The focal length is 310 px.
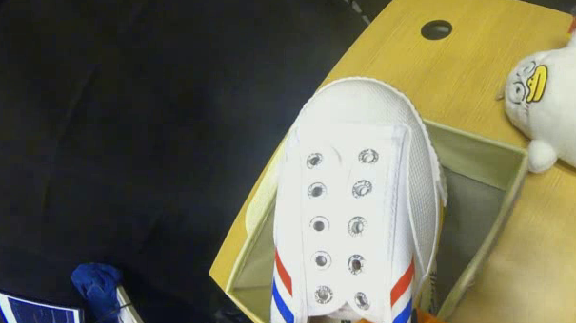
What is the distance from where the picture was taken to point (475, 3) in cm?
43.9

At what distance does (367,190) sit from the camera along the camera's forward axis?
0.120 m

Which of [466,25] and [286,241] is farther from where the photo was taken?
[466,25]

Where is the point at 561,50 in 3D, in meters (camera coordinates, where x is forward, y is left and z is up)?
(0.221, -0.273, 0.154)

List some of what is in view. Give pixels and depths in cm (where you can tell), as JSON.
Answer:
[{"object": "open storage box", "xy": [492, 169]}, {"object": "white shoe", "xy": [353, 205], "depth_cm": 12.1}]

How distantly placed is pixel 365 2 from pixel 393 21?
0.387 metres

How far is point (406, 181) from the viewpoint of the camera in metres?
0.114

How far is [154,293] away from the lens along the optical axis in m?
1.056

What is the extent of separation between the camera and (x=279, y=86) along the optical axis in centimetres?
95.5

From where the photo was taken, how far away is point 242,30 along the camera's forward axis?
2.578ft

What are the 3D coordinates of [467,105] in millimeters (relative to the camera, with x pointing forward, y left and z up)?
(374, -241, 95)

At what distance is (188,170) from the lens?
0.930 meters

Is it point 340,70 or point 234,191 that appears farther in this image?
point 234,191

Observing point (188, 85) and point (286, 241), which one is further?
point (188, 85)

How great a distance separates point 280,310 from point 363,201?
0.219 feet

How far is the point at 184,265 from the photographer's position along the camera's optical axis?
109.5 centimetres

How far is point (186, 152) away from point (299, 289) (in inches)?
33.20

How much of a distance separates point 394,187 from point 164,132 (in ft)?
2.697
